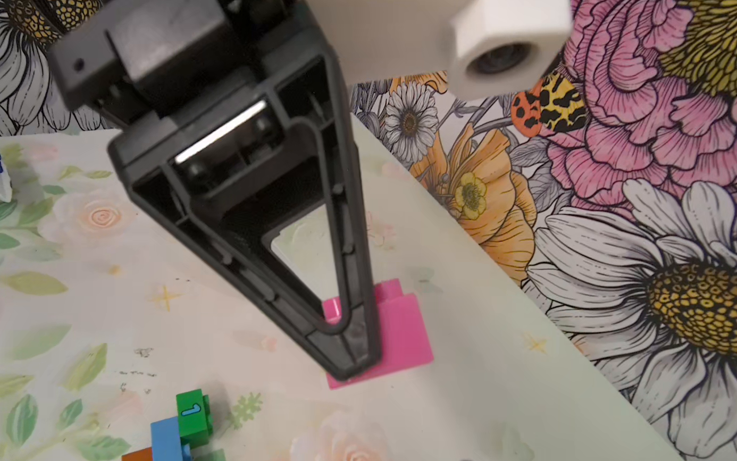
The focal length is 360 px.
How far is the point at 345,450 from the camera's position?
289mm

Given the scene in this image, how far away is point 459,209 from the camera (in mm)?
593

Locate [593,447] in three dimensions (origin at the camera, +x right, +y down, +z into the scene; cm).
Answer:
(22.3, 20.4, 36.5)

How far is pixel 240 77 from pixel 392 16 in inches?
2.21

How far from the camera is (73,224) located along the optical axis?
36.8cm

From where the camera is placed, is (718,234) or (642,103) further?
(642,103)

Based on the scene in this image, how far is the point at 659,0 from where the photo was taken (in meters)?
0.392

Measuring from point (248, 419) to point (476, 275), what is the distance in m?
0.342

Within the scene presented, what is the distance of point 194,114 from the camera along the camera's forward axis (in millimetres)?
90

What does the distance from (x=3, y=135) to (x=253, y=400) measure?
0.535 meters

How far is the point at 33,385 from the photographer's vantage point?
0.815 feet

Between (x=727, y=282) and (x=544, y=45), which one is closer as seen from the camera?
(x=544, y=45)

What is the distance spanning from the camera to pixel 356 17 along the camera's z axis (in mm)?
119

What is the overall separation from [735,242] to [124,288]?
0.583 meters

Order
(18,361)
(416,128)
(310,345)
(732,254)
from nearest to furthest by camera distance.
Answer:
(310,345) → (18,361) → (732,254) → (416,128)

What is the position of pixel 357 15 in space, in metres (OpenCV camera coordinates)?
(-0.004, -0.061, 0.118)

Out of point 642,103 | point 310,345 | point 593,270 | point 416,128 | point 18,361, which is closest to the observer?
point 310,345

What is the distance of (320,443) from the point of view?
0.943 ft

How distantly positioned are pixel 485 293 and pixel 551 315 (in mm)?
101

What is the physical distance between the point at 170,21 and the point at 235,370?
11.41 inches

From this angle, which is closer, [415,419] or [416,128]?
[415,419]

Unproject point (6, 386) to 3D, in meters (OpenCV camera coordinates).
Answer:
(-0.290, 0.115, 0.242)

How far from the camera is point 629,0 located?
409 millimetres
